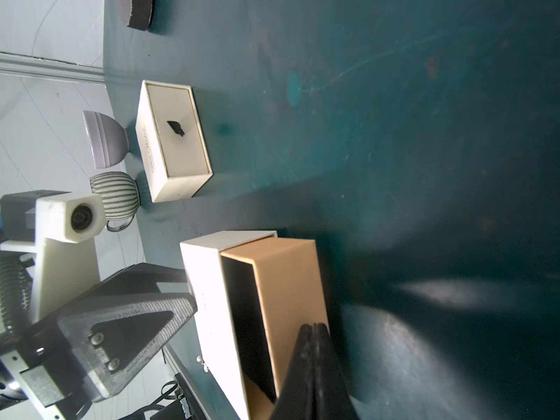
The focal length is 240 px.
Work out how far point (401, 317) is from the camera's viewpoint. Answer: About 91mm from the camera.
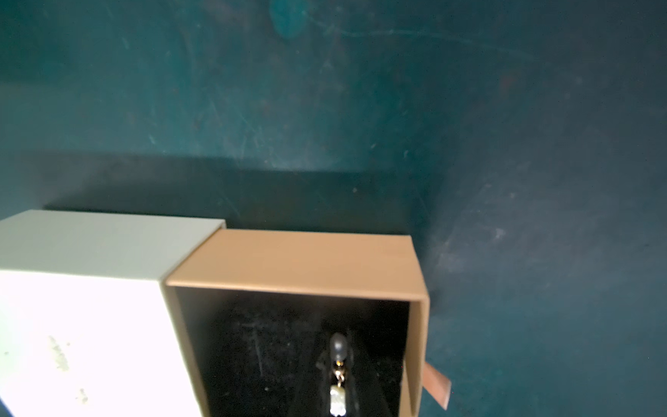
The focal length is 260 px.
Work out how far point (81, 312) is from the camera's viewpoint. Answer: About 86mm from the camera.
